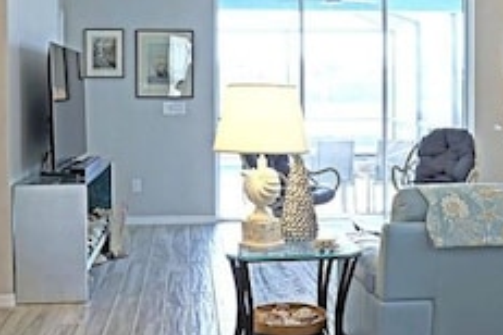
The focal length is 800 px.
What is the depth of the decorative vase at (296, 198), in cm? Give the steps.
Opposite edges: (299, 154), (298, 242)
Real size ≈ 39.0 cm
Size in the image = sqrt((299 - 298)^2 + (242 - 154)^2) = 88 px
Depth = focal length * real size / size in the image = 800 * 39.0 / 88 = 354.5 cm
